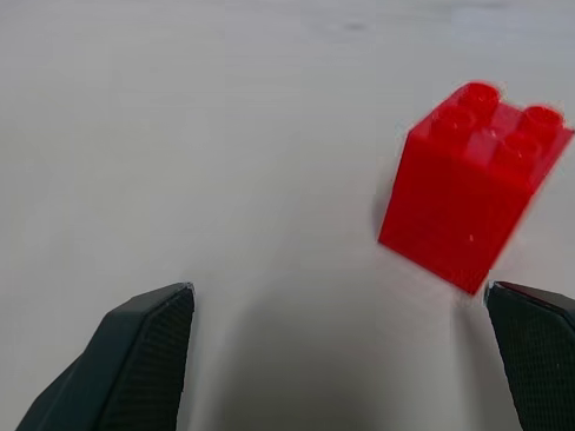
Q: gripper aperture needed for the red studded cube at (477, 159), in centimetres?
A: 2.8
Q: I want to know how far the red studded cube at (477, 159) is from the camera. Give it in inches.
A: 3.7
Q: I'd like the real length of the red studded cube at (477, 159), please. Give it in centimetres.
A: 4.3
